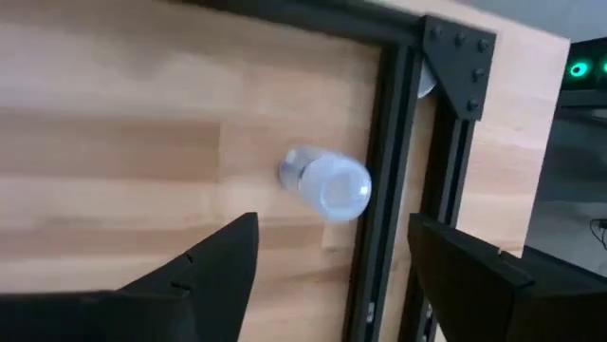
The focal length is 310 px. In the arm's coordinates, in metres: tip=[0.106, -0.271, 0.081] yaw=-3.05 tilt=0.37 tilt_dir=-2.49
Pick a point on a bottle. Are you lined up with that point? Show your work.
Bottle: pixel (323, 176)
Going straight down, the gripper lands at: (294, 190)
Gap right in the image ≈ 0.009 m
Gap up in the image ≈ 0.010 m
Image right, in the arm's axes = (cos(yaw), sin(yaw)) = (cos(-3.05), sin(-3.05)) = (-0.996, -0.091)
Image up, in the arm's axes = (-sin(yaw), cos(yaw)) = (0.091, -0.996)
Move = gap right × image right + gap up × image up = 0.009 × (-0.996, -0.091) + 0.010 × (0.091, -0.996) = (-0.008, -0.011) m
Goal = tip + move = (0.106, -0.271) + (-0.008, -0.011) = (0.098, -0.282) m
Distance to move = √((-0.008)² + (-0.011)²) = 0.014 m
Lined up (within 0.02 m)? 0.014 < 0.02, so yes
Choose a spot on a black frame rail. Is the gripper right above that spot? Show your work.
Black frame rail: pixel (415, 38)
Going straight down, the gripper lands at: (294, 190)
Gap right in the image ≈ 0.082 m
Gap up in the image ≈ 0.086 m
Image right, in the arm's axes = (cos(yaw), sin(yaw)) = (cos(-3.05), sin(-3.05)) = (-0.996, -0.091)
Image up, in the arm's axes = (-sin(yaw), cos(yaw)) = (0.091, -0.996)
Move = gap right × image right + gap up × image up = 0.082 × (-0.996, -0.091) + 0.086 × (0.091, -0.996) = (-0.074, -0.093) m
Goal = tip + move = (0.106, -0.271) + (-0.074, -0.093) = (0.032, -0.364) m
Distance to move = √((-0.074)² + (-0.093)²) = 0.119 m
Lined up (within 0.02 m)? 0.119 ≥ 0.02, so no
